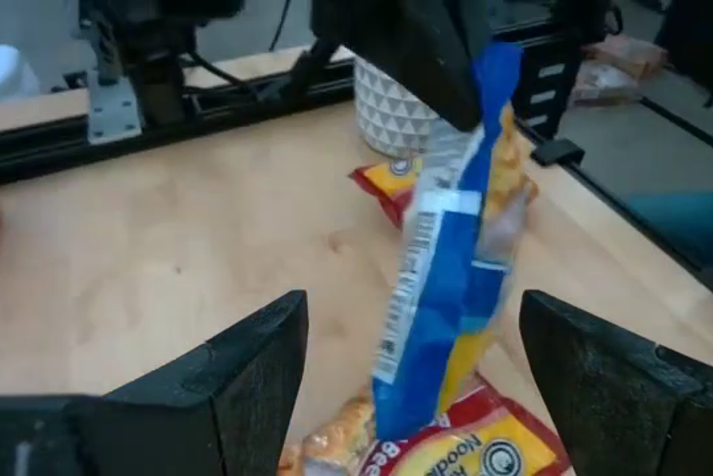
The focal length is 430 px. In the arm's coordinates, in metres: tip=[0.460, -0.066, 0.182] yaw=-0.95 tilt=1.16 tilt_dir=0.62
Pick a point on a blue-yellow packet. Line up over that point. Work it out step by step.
Blue-yellow packet: pixel (450, 288)
Spot straight below the gripper: (413, 393)
Error right in the picture ~ 0.013 m
Error up in the picture ~ 0.023 m
Picture right, in the arm's axes = (cos(yaw), sin(yaw)) = (cos(-0.95), sin(-0.95)) = (0.582, -0.813)
Picture up, in the arm's axes = (-sin(yaw), cos(yaw)) = (0.813, 0.582)
Move = error right * picture right + error up * picture up = 0.013 * (0.582, -0.813) + 0.023 * (0.813, 0.582) = (0.026, 0.003) m
Target = tip + move = (0.460, -0.066) + (0.026, 0.003) = (0.486, -0.063) m
Distance to move = sqrt(0.026**2 + 0.003**2) = 0.026 m
Lined up before moving (within 0.02 m)? 0.026 >= 0.02, so no
